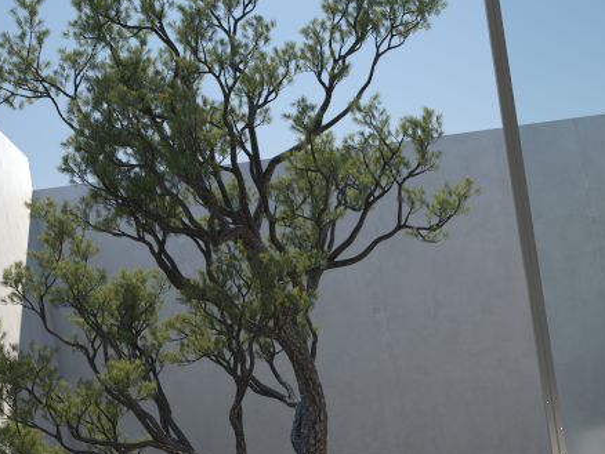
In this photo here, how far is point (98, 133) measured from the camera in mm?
5280

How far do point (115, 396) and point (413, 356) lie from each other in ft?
11.7

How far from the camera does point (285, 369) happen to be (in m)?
9.38

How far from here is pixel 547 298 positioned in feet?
11.9

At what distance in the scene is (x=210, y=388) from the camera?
934 cm

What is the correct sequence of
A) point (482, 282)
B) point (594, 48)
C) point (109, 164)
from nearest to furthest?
point (594, 48) < point (109, 164) < point (482, 282)

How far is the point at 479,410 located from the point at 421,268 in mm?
1201

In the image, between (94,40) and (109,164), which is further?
(94,40)

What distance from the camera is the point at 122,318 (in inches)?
271

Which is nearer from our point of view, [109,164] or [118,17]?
[109,164]

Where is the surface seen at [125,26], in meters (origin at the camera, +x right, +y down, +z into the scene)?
(-0.84, -0.94, 5.99)

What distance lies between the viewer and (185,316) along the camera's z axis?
718 centimetres

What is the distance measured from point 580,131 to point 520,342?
5987 mm

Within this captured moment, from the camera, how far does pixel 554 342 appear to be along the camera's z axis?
142 inches

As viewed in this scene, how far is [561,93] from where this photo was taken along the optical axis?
3.70 metres

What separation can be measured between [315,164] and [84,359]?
4.40 metres

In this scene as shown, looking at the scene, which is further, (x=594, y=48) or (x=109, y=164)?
(x=109, y=164)

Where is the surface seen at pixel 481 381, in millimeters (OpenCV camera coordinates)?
(1397, 1204, 9430)

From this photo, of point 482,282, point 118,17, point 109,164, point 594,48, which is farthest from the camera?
point 482,282

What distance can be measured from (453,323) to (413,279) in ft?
1.53

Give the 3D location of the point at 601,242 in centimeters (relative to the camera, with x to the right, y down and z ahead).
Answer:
(90, 4, 364)

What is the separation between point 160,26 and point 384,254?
13.5ft

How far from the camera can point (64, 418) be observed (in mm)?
5528
